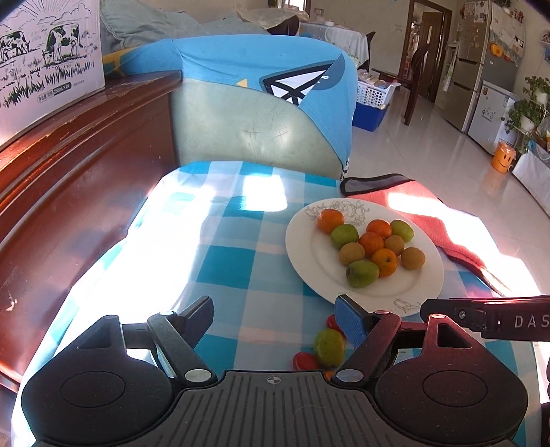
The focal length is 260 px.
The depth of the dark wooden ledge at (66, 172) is 0.19 m.
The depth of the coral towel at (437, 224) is 0.33 m.
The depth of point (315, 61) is 0.34 m.
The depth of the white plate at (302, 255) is 0.29 m.
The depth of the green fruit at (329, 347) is 0.19 m.
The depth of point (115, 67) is 0.36 m.
